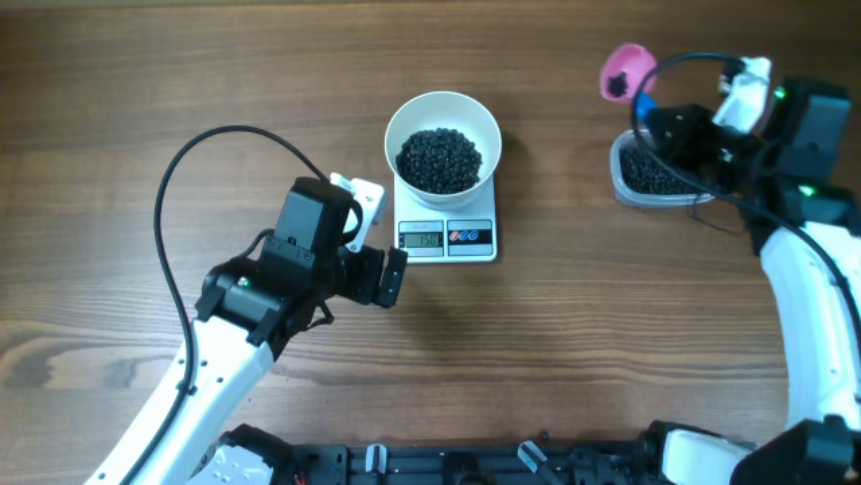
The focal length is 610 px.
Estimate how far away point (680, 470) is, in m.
0.64
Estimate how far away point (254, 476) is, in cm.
64.5
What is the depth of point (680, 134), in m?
0.68
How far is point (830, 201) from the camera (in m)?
0.52
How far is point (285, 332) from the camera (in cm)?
51.5
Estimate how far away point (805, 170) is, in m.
0.56
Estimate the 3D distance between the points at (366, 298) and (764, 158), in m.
0.43
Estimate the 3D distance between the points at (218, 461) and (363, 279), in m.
0.24
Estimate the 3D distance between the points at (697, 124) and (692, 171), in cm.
5.8
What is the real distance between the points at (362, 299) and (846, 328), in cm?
44.1
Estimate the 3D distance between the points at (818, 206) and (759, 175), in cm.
6.4
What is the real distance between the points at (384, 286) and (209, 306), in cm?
22.9
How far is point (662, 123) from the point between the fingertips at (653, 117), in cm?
1.5
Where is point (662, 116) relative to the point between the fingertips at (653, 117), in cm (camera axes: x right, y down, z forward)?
0.2, 0.3, -2.5
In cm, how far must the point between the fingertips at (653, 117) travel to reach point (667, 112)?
3.2
